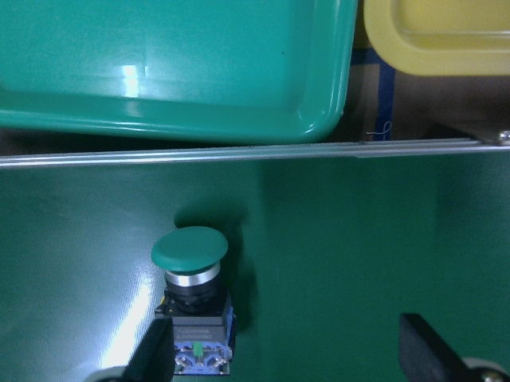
**Question:** How far is the green-capped button from the tool's pointing line, up or down, in the wrist camera image (cm)? Tell me briefly.
**Answer:** Looks like 3 centimeters up.

**Question:** Along the gripper's pointing direction, would the green-capped button lie beyond a 4 centimeters advance?
**Answer:** no

**Question:** Sideways distance, fingertips to the green-capped button (cm)? Tell me briefly.
**Answer:** Estimate: 4 centimeters to the left.

